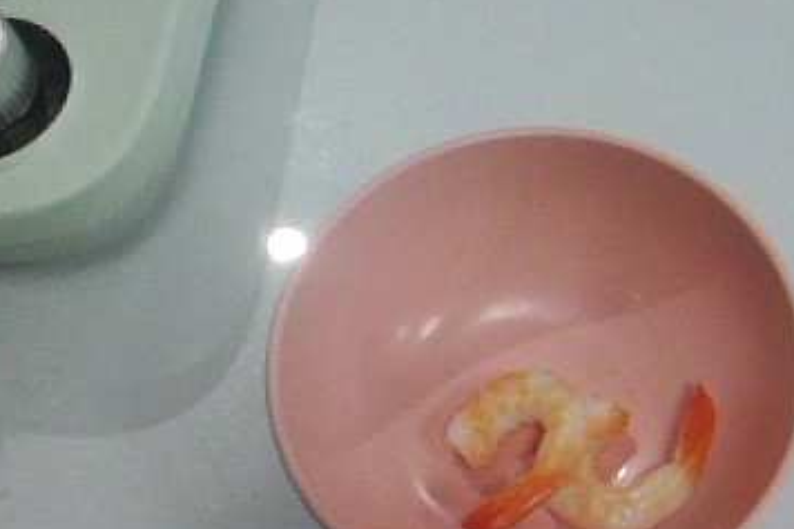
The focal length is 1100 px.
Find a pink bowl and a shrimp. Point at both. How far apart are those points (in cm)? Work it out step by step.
Pink bowl: pixel (527, 248), depth ~ 31.8 cm
Shrimp: pixel (605, 510), depth ~ 29.5 cm
Difference across the image ~ 7.6 cm
Depth difference = 31.8 - 29.5 = 2.3 cm
Distance = sqrt(difference across the image**2 + depth difference**2) = sqrt(7.6**2 + 2.3**2) = 7.9 cm
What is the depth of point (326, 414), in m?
0.289
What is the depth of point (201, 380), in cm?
34.0
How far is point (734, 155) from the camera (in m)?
0.362
